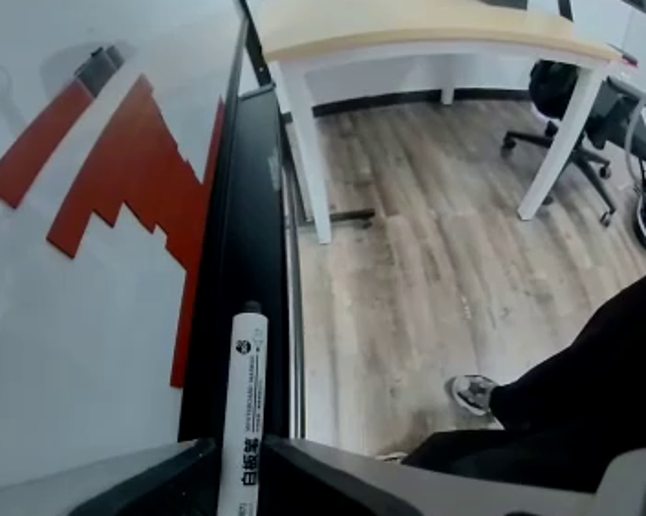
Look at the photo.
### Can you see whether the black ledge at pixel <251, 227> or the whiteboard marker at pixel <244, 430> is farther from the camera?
the black ledge

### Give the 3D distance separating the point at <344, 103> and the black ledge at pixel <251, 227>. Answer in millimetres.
1827 millimeters

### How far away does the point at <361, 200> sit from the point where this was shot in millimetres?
1308 millimeters

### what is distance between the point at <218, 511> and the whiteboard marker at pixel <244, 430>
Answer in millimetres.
36 millimeters

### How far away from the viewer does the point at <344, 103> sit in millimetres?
1717 millimeters

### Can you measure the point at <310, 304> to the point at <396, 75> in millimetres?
1473 millimeters

